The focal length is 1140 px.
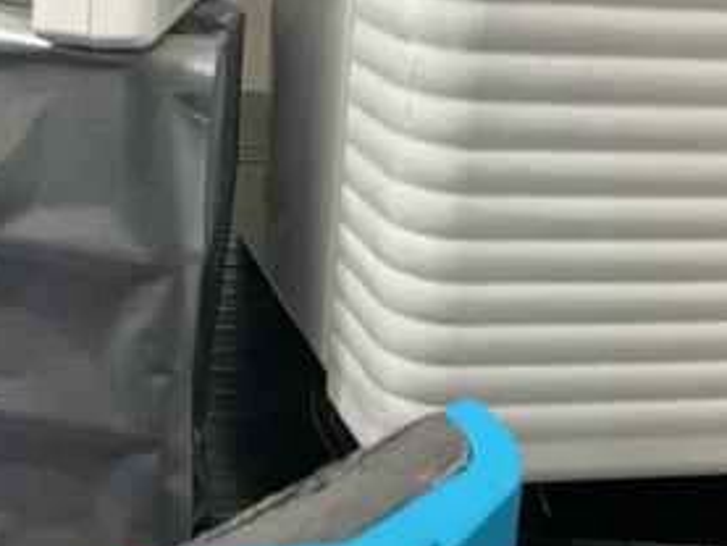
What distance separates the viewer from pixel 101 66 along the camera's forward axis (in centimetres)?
19.1

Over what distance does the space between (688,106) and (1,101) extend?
0.373ft

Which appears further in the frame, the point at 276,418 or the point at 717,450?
the point at 276,418

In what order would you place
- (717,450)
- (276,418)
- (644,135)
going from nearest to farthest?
(644,135), (717,450), (276,418)

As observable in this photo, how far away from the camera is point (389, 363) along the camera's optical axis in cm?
19.6

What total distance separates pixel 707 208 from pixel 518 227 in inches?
1.26

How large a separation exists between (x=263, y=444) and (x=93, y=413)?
83 mm

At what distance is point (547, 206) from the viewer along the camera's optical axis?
18.8 cm

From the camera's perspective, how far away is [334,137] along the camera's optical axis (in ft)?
0.718

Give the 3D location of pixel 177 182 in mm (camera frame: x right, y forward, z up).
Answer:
(-33, 199, 16)

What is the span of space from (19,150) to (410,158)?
2.67 inches

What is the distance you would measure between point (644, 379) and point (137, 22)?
10.5cm

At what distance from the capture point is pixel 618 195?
0.624ft

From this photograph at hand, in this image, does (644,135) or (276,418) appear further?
(276,418)

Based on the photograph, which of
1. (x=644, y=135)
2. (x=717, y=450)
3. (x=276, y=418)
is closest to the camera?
(x=644, y=135)

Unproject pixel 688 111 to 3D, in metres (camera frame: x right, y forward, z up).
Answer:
(0.052, 0.187, 0.026)

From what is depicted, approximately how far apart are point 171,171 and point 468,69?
56 millimetres

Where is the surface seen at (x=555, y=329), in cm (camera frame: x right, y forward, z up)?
(3.2, 19.5, -1.0)

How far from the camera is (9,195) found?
0.651ft

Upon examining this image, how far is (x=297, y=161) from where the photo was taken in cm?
25.4

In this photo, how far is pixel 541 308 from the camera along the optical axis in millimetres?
193

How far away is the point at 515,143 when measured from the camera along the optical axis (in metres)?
0.183
